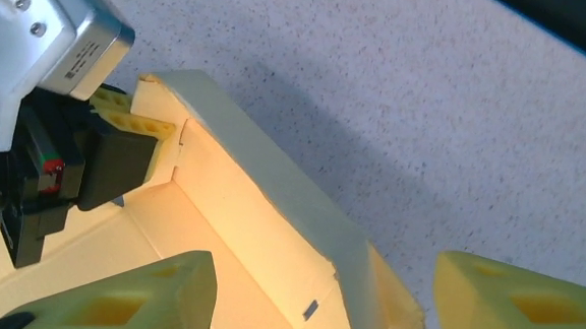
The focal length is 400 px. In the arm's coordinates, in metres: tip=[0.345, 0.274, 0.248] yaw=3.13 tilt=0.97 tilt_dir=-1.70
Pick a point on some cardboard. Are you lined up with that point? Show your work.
Cardboard: at (309, 293)
Spot straight below the gripper: (273, 315)
Offset right in the picture ≈ 0.020 m
Offset up in the picture ≈ 0.010 m
Picture right, in the arm's axes = (cos(yaw), sin(yaw)) = (cos(3.13), sin(3.13)) = (-1.000, 0.012)
Picture up, in the arm's axes = (-sin(yaw), cos(yaw)) = (-0.012, -1.000)
Move = offset right × picture right + offset up × picture up = 0.020 × (-1.000, 0.012) + 0.010 × (-0.012, -1.000) = (-0.020, -0.010) m
New position = tip + move = (0.345, 0.274) + (-0.020, -0.010) = (0.325, 0.264) m
Distance to move = √((-0.020)² + (-0.010)²) = 0.022 m
Lined up (within 0.02 m)? 0.022 ≥ 0.02, so no
